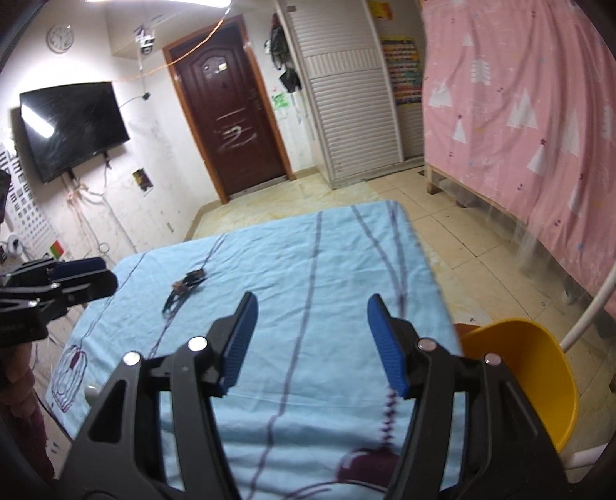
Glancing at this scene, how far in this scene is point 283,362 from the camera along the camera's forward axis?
168mm

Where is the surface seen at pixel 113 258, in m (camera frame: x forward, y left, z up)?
(1.024, 1.164, -0.093)

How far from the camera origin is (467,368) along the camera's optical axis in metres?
0.061

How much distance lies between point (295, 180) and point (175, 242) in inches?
56.55

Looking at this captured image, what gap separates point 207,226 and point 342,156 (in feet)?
4.879

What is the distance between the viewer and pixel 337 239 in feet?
0.900

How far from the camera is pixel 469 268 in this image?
1046 mm

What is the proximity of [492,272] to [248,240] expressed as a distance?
122.6 cm

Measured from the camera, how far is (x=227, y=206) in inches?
100.05

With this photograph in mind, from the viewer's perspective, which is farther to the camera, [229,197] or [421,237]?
[229,197]

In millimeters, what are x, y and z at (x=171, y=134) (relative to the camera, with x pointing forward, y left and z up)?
(2048, 1526, 1177)

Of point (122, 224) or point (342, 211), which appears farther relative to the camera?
point (122, 224)

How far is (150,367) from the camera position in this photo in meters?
0.064

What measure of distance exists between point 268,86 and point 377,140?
1244mm

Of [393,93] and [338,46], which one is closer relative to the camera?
[338,46]

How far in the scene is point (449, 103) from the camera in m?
1.094

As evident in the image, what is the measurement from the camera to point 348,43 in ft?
4.656

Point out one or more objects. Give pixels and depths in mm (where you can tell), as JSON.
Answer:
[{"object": "yellow bin", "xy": [535, 369]}, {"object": "dark door", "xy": [227, 115], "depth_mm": 2195}, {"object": "wall TV", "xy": [73, 127]}, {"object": "tiled floor", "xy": [443, 231], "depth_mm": 1323}]
